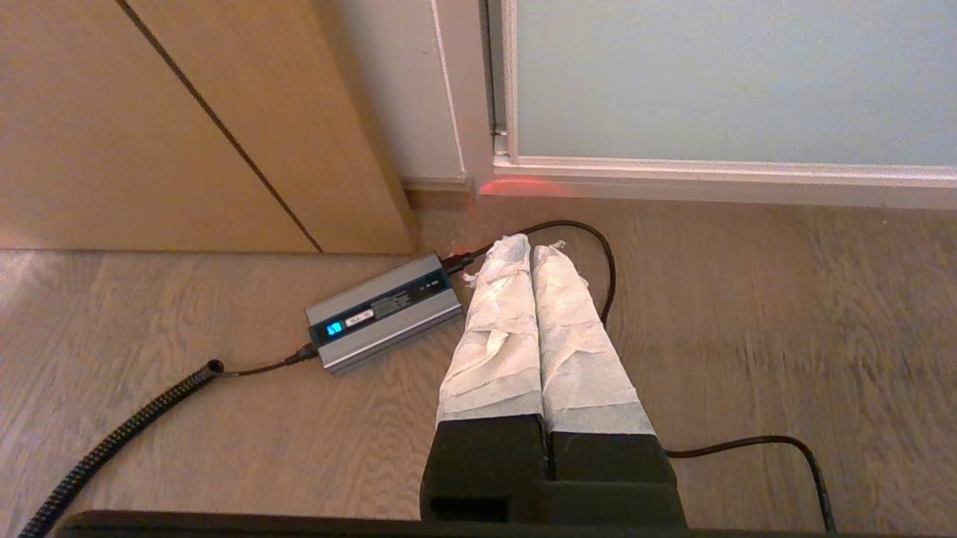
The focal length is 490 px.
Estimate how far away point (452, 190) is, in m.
0.843
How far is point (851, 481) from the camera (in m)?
0.648
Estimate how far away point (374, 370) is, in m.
0.762
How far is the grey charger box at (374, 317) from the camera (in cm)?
73.5
